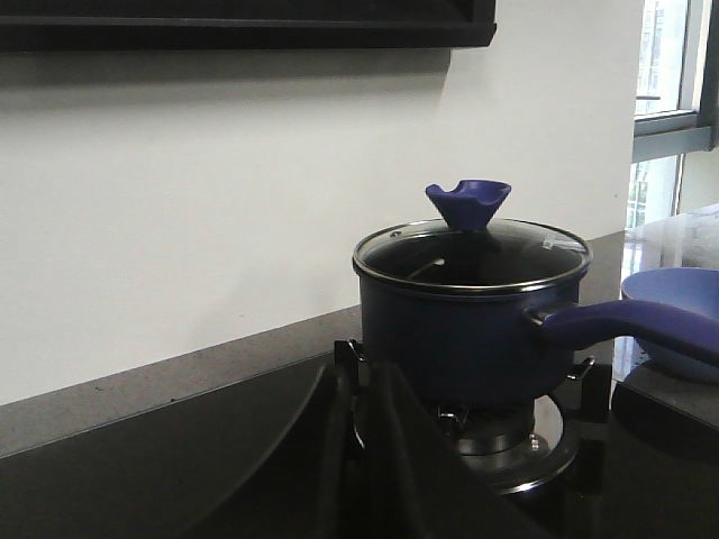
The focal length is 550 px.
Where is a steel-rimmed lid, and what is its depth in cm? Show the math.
Position in the image: (547, 261)
Edge pixels: (353, 259), (591, 255)
Span in the image = sqrt((591 - 353)**2 + (259 - 255)**2) = 238 px
True span ~ 16.0 cm
Distance = focal length * true span / span in the image = 550 * 16.0 / 238 = 37.0 cm
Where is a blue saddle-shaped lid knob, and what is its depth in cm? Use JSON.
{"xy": [467, 207], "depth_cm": 36.9}
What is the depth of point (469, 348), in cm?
33.9
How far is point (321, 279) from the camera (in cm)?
65.5
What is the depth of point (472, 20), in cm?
60.6
